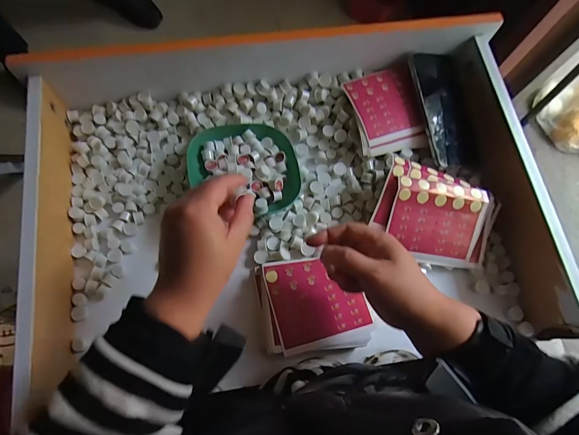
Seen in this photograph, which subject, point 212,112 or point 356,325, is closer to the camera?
point 356,325

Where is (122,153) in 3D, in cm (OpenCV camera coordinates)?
(-22.5, -8.5, 43.6)

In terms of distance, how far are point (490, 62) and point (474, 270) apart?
26.5 cm

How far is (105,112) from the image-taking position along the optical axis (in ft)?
1.473

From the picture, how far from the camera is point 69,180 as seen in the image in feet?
1.373

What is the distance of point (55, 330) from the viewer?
0.332 meters

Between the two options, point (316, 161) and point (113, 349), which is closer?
point (113, 349)

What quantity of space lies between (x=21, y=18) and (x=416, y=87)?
1.286 metres

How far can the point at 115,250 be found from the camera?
397 mm

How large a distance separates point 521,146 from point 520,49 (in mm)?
567

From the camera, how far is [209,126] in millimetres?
455

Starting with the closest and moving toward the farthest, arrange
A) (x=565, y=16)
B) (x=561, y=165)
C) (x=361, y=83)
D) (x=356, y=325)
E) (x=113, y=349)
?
(x=113, y=349) → (x=356, y=325) → (x=361, y=83) → (x=565, y=16) → (x=561, y=165)

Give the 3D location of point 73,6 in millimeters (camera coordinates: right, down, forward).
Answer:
(-714, -690, 1100)

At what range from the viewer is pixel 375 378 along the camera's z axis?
371mm

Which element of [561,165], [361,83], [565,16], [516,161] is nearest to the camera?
[516,161]

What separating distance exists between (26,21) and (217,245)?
131.8cm

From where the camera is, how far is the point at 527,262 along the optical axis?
1.385 feet

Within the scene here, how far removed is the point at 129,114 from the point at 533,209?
524mm

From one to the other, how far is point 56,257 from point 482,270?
523 mm

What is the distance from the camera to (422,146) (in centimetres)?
46.1

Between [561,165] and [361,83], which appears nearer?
[361,83]

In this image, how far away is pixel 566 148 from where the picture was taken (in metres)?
1.173

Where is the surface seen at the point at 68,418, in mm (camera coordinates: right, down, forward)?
(-153, 139, 207)
